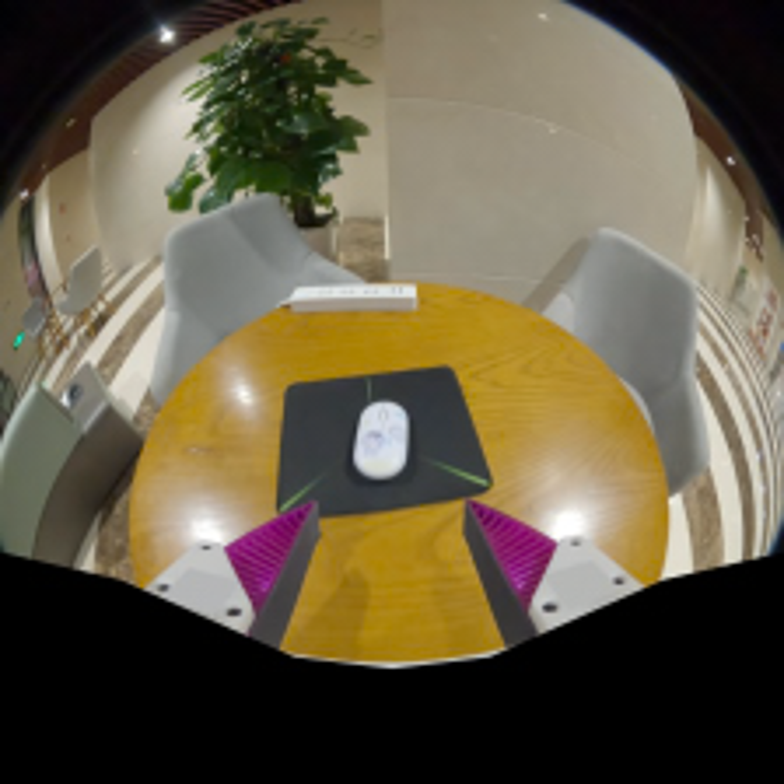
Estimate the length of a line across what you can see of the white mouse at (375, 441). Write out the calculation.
True size ≈ 5.9 cm
Edge pixels: (355, 441), (407, 441)
Size in the image = 407 − 355 = 52 px
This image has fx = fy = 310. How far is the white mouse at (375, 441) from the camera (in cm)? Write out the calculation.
Depth = focal length × true size ÷ size in the image = 310 × 5.9 ÷ 52 = 35.2 cm
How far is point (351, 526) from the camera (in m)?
0.30
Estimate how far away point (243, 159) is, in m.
0.90
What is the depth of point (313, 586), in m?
0.26
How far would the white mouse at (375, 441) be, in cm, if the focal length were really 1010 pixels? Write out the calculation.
Depth = focal length × true size ÷ size in the image = 1010 × 5.9 ÷ 52 = 114.6 cm
